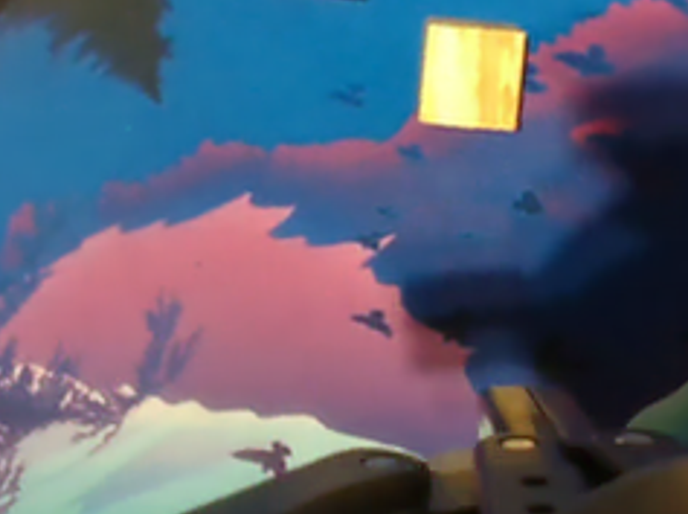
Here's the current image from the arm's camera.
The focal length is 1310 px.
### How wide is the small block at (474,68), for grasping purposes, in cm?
3.0

